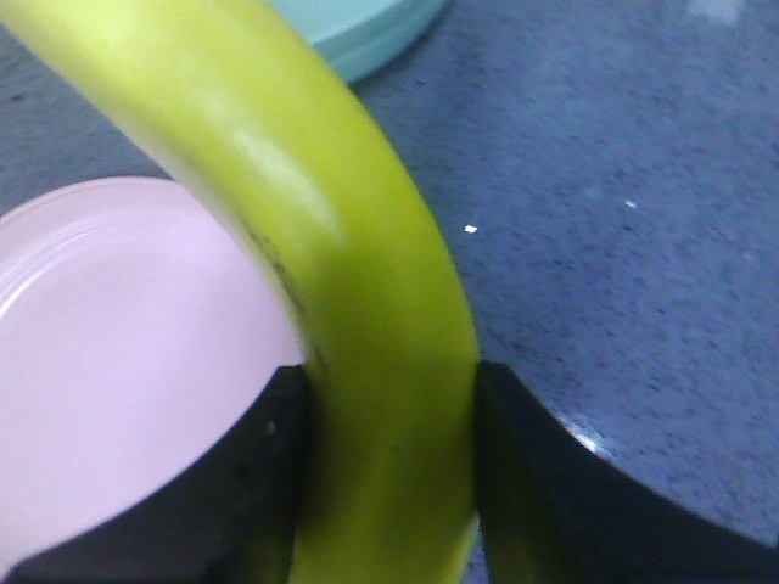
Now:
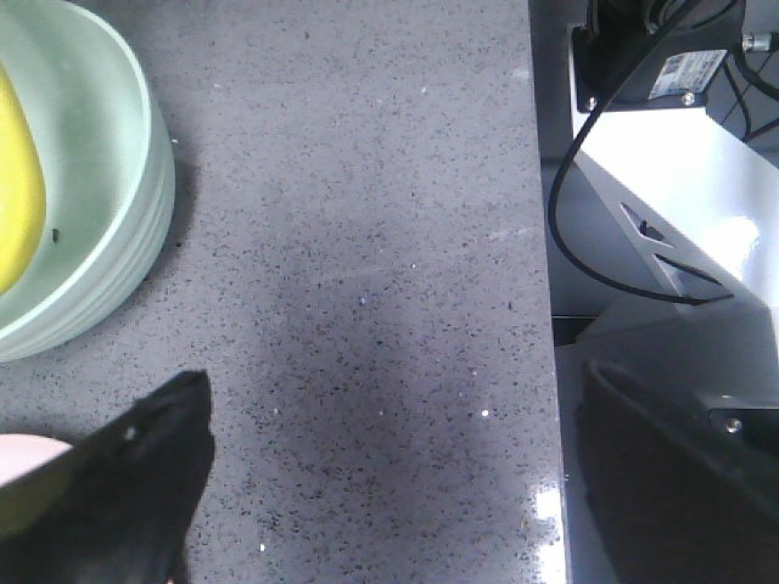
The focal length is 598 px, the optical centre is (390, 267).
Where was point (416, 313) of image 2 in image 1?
[679, 208]
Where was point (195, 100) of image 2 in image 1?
out of view
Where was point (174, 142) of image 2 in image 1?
out of view
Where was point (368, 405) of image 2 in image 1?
[588, 295]
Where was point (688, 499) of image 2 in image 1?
on the gripper
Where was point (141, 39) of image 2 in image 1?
out of view
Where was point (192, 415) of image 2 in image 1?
on the gripper
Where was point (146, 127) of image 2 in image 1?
out of view
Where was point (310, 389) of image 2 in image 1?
[523, 255]
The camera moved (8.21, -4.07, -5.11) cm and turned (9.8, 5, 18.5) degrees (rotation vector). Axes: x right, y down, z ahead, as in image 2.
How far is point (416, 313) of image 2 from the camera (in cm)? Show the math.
Match in image 1: (679, 208)
Lens distortion: small
Corrected for the turn = (679, 208) rotated by (-9.8, -5, -18.5) degrees = (599, 233)
Parallax in x = 599 - 416 = 183 px
Pixels from centre = 599 - 390 = 209 px
Depth = (focal length * move right - pixels from centre * move ahead) / parallax = (598 * 8.21 - 209 * (-5.11)) / 183 = (4909.58 - (-1067.99)) / 183 = 5977.57 / 183 = 32.7 cm
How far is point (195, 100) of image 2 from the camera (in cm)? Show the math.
Match in image 1: out of view, so can't triangulate
Depth ~ 39.7 cm
